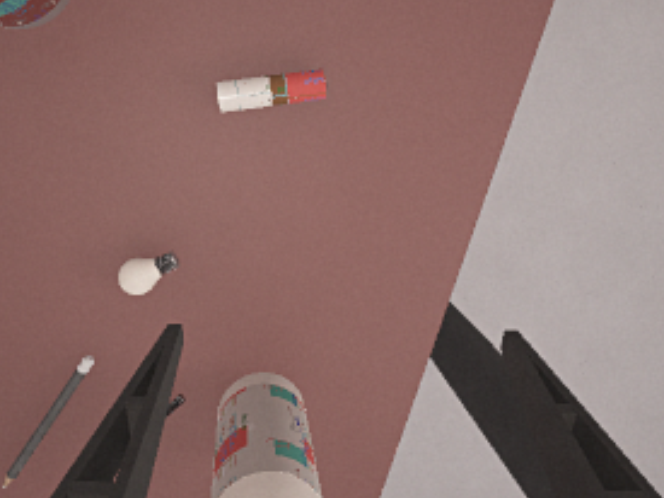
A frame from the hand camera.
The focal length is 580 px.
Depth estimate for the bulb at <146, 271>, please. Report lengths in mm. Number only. 349
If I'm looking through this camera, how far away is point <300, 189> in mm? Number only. 369
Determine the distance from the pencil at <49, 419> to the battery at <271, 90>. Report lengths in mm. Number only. 254
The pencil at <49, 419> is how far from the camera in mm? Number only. 379
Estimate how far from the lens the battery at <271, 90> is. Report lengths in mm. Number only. 332
